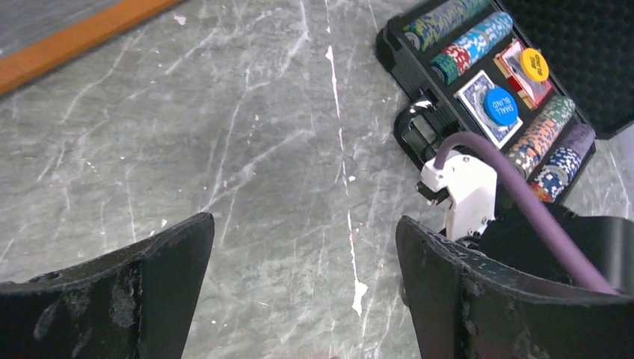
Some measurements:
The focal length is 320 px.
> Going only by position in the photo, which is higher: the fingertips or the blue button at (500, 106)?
the blue button at (500, 106)
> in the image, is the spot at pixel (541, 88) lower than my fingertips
no
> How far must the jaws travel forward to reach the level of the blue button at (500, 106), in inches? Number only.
9.5
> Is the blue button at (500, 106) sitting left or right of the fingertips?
right
